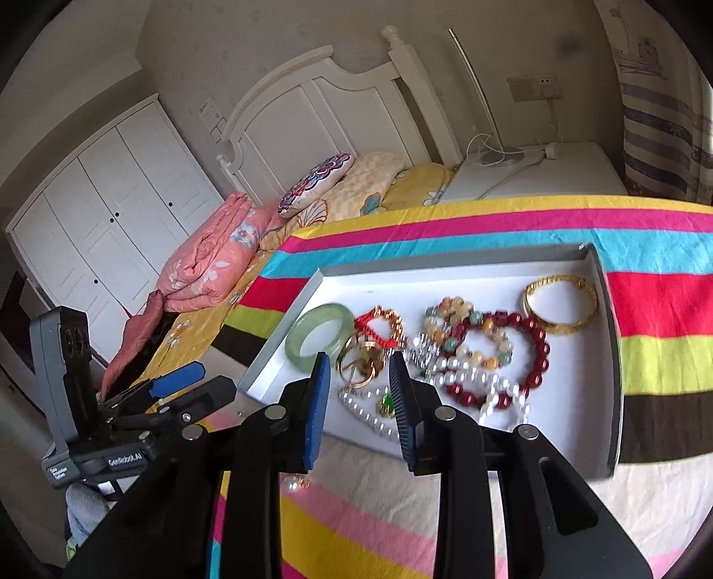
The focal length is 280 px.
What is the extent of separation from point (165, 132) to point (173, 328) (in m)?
1.734

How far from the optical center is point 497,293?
208 mm

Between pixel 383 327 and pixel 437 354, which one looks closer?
pixel 437 354

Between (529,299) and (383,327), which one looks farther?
(383,327)

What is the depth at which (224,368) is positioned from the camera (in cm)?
33.3

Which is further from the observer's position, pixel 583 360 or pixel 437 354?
pixel 437 354

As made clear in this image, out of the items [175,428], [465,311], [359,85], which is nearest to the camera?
[175,428]

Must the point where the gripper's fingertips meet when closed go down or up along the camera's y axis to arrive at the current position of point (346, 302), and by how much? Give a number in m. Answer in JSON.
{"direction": "up", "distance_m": 0.028}

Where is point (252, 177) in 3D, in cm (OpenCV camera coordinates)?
(-69.9, -77.5, 159.4)

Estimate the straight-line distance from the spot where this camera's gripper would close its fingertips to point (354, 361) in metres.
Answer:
0.105

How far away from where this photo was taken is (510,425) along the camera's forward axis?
0.131m

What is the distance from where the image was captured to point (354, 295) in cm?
30.2

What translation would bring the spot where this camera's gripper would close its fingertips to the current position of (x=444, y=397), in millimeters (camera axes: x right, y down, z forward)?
(56, 32, 41)

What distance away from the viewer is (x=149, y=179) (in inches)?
61.70

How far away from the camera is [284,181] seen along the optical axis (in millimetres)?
1471

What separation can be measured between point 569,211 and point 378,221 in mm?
280

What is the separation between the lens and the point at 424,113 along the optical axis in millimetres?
792

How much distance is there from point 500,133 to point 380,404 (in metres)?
0.960

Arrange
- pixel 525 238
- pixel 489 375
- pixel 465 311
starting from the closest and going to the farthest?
pixel 489 375 < pixel 465 311 < pixel 525 238

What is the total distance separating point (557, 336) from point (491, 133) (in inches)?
33.12

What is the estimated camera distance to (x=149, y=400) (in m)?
0.178

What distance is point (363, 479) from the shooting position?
0.506 feet

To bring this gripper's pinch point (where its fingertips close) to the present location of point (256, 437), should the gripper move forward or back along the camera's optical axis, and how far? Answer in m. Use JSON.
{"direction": "back", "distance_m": 0.064}

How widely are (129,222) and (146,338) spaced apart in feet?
3.774

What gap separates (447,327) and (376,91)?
992mm

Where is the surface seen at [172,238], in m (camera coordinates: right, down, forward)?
(-1.481, -0.454, 1.798)

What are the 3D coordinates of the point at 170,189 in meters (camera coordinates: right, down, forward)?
(-1.512, -0.845, 1.715)
